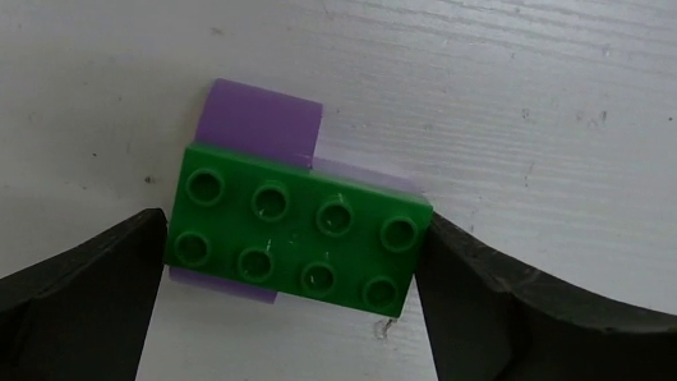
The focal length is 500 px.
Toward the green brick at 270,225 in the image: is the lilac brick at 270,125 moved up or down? Down
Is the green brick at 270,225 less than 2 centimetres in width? No
